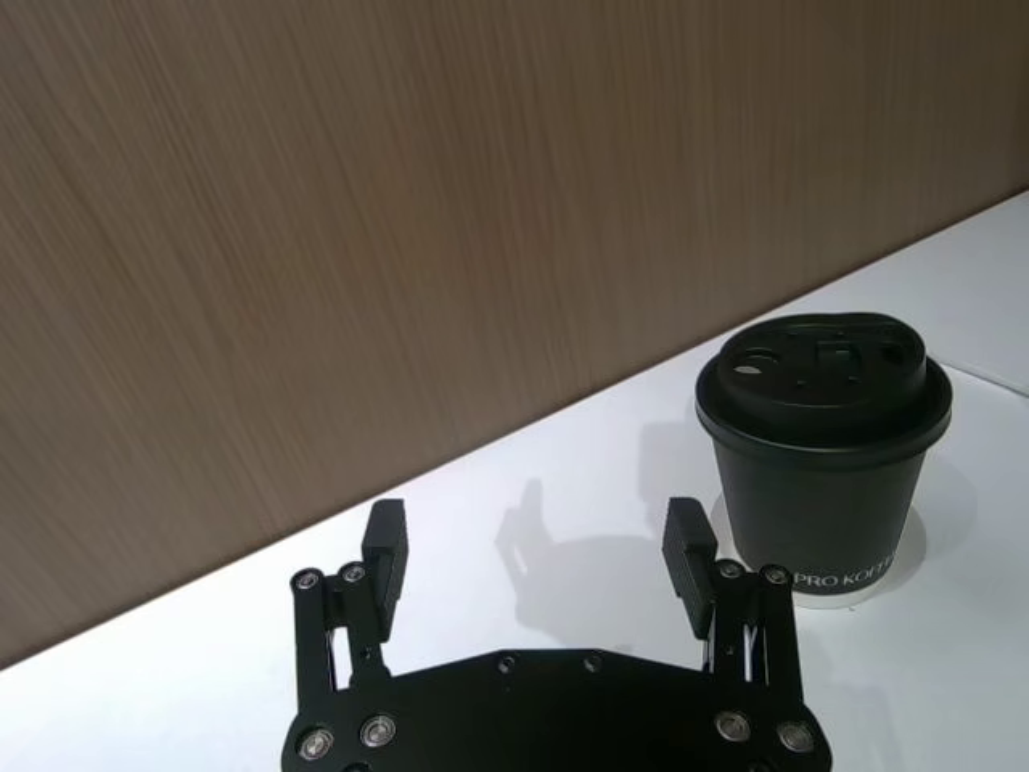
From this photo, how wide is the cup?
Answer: 81 millimeters.
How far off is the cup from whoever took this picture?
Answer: 204 millimeters.
